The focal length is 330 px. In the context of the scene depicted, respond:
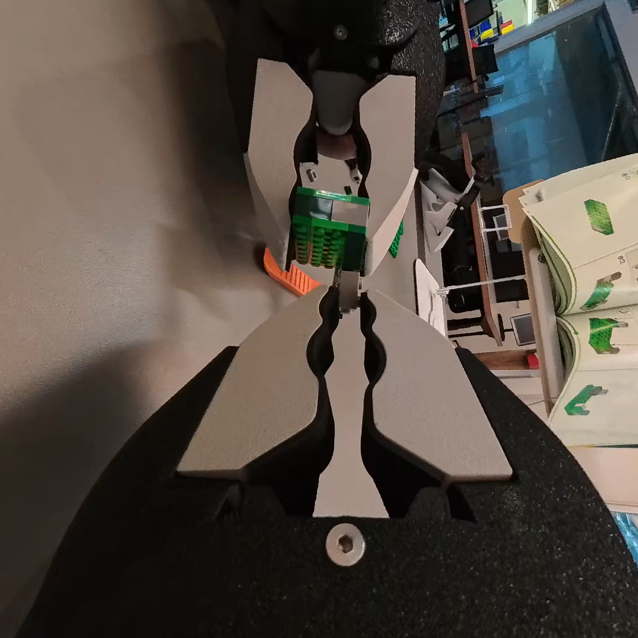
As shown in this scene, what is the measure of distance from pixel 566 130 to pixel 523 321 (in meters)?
3.082

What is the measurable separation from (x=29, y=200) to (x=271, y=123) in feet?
0.309

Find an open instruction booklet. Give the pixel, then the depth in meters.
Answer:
(619,298), 0.364 meters

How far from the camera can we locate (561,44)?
4.086 metres

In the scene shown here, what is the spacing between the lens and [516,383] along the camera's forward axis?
328.5 cm

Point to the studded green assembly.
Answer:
(325,236)

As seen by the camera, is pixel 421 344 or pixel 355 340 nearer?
pixel 421 344

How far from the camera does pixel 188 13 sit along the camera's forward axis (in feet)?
0.564

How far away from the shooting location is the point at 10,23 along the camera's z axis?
11.0 cm

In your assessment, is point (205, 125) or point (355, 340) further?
point (355, 340)

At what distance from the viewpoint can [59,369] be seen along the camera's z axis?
0.109m

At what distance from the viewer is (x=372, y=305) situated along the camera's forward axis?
113mm

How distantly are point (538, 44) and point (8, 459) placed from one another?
21.236ft

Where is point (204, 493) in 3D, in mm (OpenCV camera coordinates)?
(-20, 31, 62)

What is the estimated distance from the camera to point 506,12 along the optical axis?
4554 mm

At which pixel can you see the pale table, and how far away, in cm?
[83,179], 12.2 cm

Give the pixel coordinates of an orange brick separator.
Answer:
[289,274]

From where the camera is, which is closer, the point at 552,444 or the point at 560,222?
the point at 552,444

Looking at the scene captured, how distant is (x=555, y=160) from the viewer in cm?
388.4

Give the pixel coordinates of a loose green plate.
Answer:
(396, 240)

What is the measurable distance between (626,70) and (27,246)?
5730 millimetres

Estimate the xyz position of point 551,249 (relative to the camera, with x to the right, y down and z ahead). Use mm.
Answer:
(282, -83, 371)
